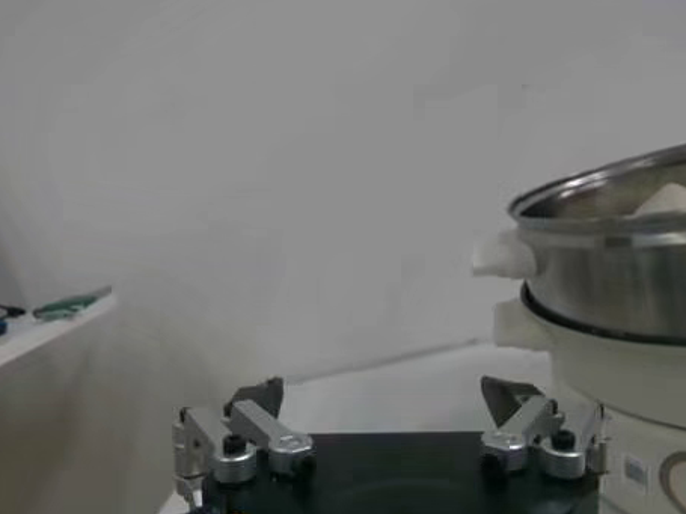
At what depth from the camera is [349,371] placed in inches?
29.01

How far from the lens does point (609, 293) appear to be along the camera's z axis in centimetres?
29.1

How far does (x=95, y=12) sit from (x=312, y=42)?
0.308m

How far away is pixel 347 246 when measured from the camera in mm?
706

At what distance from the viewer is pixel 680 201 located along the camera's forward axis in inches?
15.66

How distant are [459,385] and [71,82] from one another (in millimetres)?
678

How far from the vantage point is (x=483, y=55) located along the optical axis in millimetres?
624

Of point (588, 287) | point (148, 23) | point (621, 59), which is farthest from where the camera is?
point (148, 23)

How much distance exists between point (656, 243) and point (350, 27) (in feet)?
1.666

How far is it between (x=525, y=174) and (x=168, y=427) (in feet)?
2.224

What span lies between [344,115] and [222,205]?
0.713 ft

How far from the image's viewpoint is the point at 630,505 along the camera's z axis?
0.325 meters

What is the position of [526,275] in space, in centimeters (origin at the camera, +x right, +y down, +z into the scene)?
(13.3, 1.3, 35.4)

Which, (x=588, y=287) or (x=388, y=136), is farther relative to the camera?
(x=388, y=136)

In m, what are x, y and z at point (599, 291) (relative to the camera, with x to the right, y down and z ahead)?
(0.157, 0.021, 0.297)

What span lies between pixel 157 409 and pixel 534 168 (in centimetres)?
68.4

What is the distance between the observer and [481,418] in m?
0.514

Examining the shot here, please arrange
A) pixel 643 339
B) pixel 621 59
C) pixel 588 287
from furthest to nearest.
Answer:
pixel 621 59
pixel 588 287
pixel 643 339

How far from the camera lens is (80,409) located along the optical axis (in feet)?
2.728

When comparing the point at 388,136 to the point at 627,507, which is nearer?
the point at 627,507

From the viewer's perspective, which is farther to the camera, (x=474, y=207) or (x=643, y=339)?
(x=474, y=207)

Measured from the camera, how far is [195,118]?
0.701 m

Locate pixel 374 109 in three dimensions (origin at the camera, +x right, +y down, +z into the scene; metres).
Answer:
(0.042, -0.195, 0.661)
